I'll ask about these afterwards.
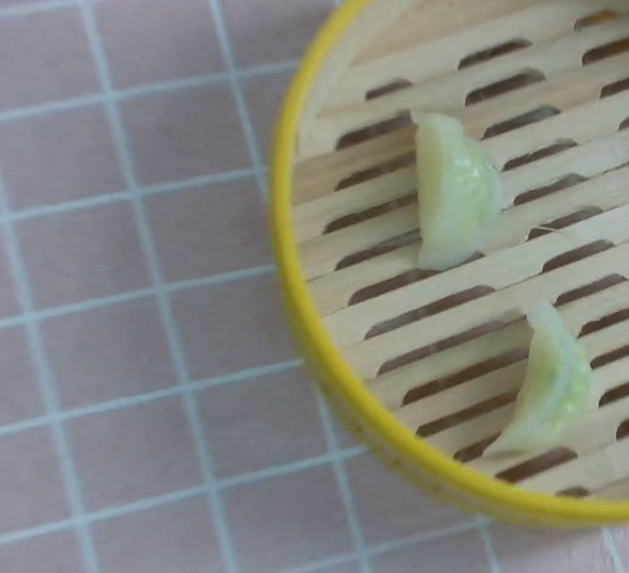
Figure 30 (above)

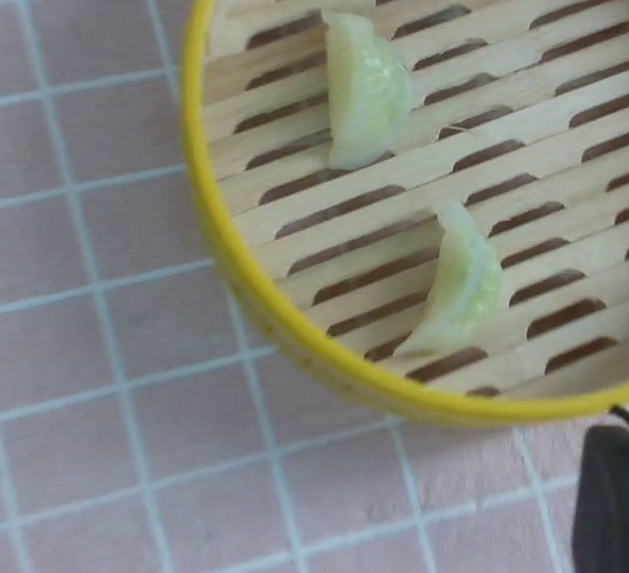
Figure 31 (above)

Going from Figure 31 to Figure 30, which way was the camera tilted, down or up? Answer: up
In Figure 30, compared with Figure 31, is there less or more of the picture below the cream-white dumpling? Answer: less
